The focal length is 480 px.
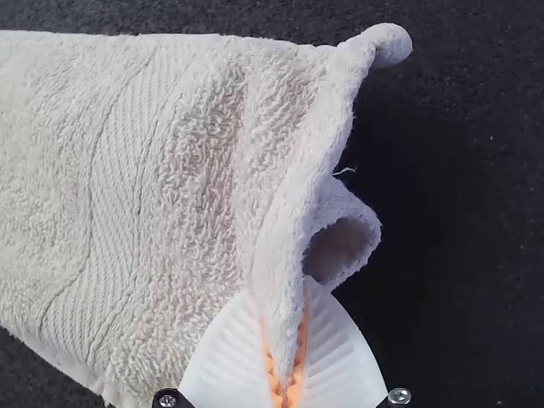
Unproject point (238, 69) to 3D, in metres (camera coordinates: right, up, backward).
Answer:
(-0.009, 0.036, -0.122)

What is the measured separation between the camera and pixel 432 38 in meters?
0.126

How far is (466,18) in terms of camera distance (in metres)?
0.125

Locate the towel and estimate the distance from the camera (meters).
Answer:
(188,170), 0.122 meters

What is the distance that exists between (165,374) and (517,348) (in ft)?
0.308

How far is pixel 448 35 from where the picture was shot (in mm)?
125

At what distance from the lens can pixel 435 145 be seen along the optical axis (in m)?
0.119

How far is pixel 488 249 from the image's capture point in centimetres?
11.0

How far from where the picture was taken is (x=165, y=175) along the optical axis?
0.122 m

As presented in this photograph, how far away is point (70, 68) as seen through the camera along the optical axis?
141 mm

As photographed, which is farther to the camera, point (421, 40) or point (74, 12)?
point (74, 12)

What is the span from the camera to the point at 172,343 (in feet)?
0.390

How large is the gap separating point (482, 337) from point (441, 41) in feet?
0.276

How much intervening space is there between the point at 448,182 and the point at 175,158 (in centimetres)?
7.1

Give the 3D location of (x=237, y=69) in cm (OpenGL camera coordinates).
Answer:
(-0.9, 3.6, -12.2)

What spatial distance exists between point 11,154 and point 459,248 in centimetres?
14.2
